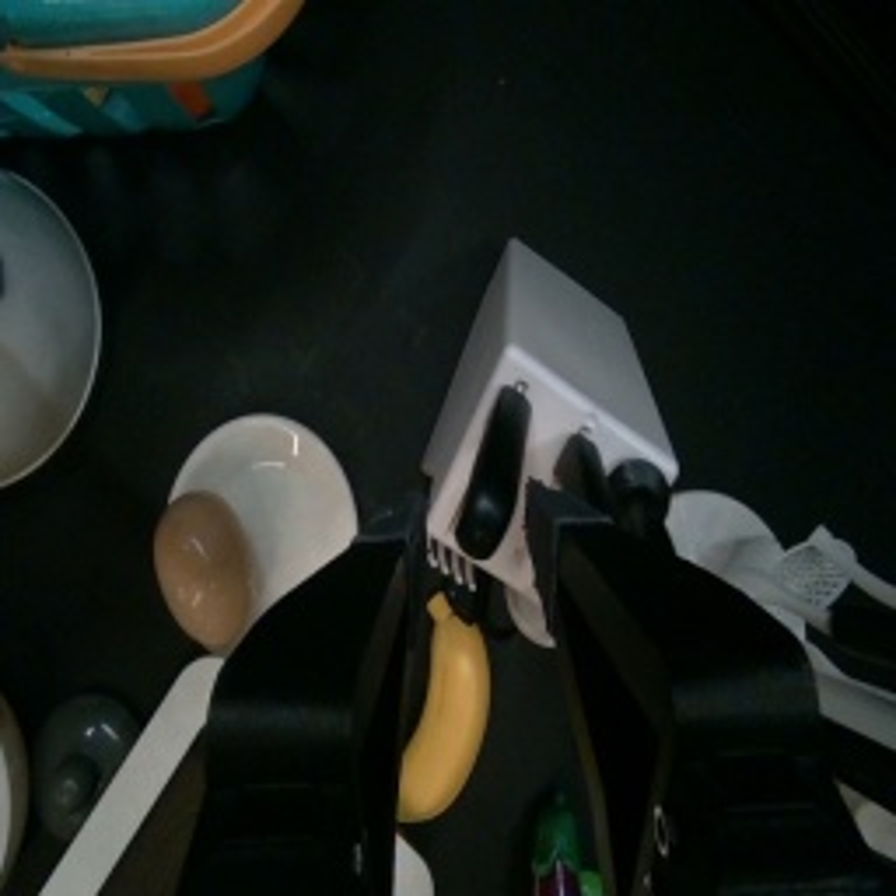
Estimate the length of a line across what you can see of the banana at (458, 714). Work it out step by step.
True size ≈ 3.0 cm
Endpoints: (425, 709), (484, 718)
Size in the image = √((484 - 425)² + (718 - 709)²) = 60 px
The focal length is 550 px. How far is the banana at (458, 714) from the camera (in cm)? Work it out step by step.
Depth = focal length · true size / size in the image = 550 · 3.0 / 60 = 27.5 cm
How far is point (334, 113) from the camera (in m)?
0.312
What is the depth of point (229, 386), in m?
0.298
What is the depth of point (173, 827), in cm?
26.1
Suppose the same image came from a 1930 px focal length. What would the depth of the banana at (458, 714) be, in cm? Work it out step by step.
Depth = focal length · true size / size in the image = 1930 · 3.0 / 60 = 96.5 cm
